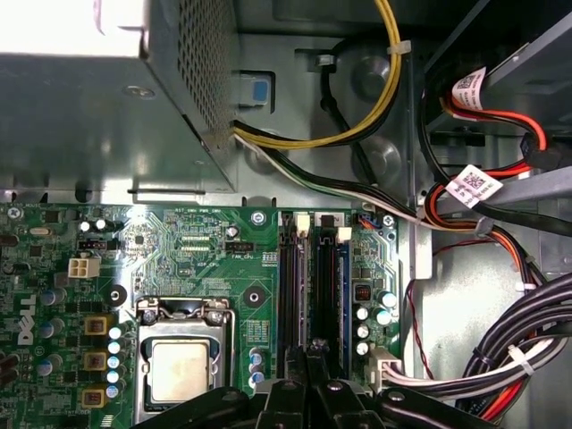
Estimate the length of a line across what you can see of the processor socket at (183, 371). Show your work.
True span ≈ 3.1 cm
Opposite edges: (149, 371), (209, 371)
Apparent span = 209 − 149 = 60 px
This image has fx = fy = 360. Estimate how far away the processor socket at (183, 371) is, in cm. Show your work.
Depth = focal length × true span / apparent span = 360 × 3.1 / 60 = 18.6 cm
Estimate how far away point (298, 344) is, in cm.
18.8
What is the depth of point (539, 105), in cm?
16.4
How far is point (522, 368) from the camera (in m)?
0.140
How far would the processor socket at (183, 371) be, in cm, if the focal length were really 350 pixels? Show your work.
Depth = focal length × true span / apparent span = 350 × 3.1 / 60 = 18.1 cm
